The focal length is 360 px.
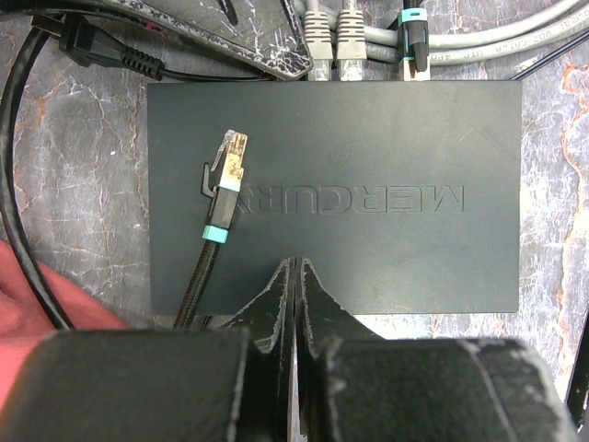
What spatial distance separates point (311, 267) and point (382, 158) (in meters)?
0.06

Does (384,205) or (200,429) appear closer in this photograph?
(200,429)

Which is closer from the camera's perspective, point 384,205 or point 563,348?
point 384,205

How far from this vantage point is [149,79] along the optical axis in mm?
186

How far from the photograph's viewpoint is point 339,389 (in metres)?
0.03

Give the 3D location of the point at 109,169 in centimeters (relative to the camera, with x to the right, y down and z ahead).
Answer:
(-9.8, -2.7, 18.5)

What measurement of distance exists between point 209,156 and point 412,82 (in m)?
0.09

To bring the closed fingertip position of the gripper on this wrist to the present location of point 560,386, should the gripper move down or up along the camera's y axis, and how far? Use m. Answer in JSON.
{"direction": "down", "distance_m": 0.063}

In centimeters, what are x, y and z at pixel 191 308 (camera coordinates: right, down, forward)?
(-4.1, 3.3, 13.8)

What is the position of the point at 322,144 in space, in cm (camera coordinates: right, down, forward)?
(1.0, -3.3, 15.2)

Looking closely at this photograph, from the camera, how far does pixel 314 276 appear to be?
124 mm

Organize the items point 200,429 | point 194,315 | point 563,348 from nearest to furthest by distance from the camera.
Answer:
point 200,429, point 194,315, point 563,348

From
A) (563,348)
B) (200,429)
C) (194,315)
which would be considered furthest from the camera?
(563,348)

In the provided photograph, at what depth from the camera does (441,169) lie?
0.496 ft

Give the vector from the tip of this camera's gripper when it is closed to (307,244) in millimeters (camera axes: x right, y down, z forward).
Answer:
(5, -9, 3)

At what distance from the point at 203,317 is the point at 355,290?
0.220 ft

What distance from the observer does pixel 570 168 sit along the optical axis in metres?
0.18

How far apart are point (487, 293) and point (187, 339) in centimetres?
15.1

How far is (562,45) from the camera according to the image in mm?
183

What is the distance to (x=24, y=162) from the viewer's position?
18.6 centimetres

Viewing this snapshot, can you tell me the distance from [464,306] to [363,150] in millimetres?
79

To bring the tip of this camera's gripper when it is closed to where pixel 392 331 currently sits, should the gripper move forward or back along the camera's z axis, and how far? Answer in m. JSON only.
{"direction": "forward", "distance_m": 0.030}

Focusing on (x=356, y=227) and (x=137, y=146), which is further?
(x=137, y=146)

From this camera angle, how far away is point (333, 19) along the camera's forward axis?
0.532 ft

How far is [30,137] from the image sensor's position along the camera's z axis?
18.6 cm

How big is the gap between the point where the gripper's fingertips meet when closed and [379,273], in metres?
0.04
